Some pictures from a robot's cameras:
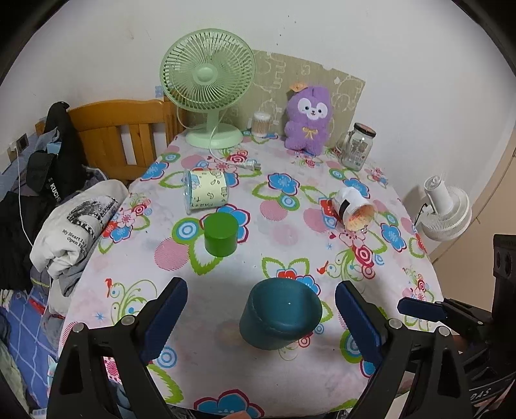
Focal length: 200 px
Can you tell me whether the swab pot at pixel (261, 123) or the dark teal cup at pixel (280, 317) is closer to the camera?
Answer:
dark teal cup
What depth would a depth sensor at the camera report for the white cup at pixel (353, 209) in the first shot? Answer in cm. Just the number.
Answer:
32.6
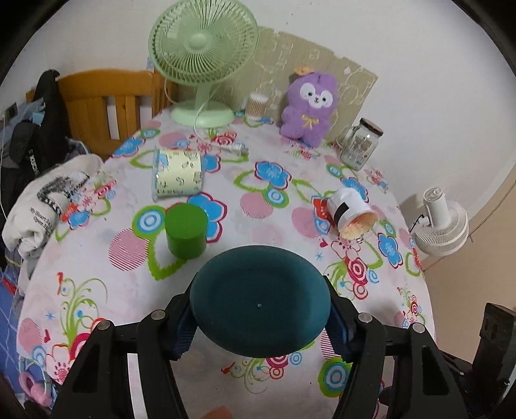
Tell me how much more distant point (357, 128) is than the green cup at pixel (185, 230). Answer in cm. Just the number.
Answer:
23.7
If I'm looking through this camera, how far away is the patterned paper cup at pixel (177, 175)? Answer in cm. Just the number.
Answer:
23.7
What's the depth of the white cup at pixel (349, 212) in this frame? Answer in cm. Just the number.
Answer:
28.1
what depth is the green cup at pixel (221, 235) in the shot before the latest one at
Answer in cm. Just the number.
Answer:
26.4
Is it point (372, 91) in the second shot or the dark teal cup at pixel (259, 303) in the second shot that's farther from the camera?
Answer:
point (372, 91) in the second shot
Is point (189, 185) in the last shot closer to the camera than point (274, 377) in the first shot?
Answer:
Nope.
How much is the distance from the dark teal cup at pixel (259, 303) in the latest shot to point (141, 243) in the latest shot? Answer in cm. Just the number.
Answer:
21.0
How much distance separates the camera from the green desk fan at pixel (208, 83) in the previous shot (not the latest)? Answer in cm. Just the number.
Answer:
33.6
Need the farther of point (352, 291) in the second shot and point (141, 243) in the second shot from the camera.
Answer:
point (352, 291) in the second shot
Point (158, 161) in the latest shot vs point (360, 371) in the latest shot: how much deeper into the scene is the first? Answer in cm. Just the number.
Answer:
17.8
